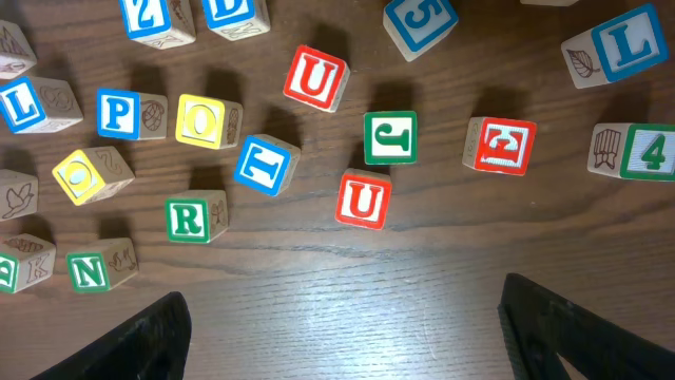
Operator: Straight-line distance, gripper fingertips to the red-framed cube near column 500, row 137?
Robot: roughly 14.9 cm
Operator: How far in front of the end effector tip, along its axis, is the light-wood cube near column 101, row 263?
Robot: roughly 12.3 cm
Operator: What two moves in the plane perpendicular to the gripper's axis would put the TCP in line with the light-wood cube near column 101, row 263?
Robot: 16.4 cm left and 7.6 cm down
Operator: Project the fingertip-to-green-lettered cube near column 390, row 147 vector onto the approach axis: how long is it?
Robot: roughly 12.0 cm
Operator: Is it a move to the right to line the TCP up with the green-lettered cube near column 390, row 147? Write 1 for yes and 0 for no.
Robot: 1
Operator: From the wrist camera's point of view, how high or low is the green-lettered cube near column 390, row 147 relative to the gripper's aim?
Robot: 1.0 cm up
